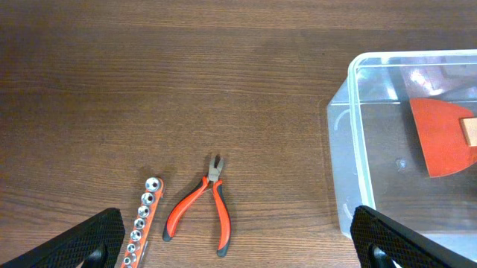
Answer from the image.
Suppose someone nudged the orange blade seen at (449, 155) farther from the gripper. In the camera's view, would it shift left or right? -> right
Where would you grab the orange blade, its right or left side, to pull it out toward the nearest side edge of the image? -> right
